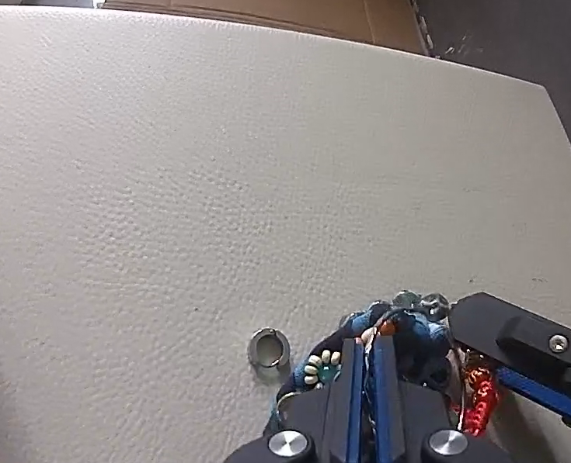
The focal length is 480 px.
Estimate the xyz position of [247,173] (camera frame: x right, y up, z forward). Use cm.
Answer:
(-1.4, 2.1, 17.4)

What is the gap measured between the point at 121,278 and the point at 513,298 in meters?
0.154

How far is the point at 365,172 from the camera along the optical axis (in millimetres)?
190

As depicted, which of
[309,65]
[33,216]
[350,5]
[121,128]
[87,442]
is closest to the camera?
[87,442]

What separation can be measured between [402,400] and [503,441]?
9.3cm

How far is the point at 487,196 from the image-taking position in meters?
0.204

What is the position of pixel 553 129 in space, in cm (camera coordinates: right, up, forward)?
(15.6, 6.1, 24.4)

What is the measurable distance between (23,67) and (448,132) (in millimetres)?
192

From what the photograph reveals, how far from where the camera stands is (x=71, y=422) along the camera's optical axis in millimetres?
121

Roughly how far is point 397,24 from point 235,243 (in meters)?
0.993

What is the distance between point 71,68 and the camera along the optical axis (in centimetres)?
17.0

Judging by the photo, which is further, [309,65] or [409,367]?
[309,65]

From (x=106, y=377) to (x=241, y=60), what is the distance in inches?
5.43

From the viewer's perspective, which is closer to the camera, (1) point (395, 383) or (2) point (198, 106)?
(1) point (395, 383)

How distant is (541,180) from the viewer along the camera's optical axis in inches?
8.71

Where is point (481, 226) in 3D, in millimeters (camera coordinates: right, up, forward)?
(85, 2, 196)

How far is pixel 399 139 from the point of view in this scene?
0.203m

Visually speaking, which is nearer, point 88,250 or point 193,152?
point 88,250

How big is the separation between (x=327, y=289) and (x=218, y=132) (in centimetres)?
7.2

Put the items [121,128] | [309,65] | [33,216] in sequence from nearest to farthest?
1. [33,216]
2. [121,128]
3. [309,65]

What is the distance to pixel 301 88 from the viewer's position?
7.87 inches

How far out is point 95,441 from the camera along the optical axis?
12.1cm

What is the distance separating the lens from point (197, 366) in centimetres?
14.0
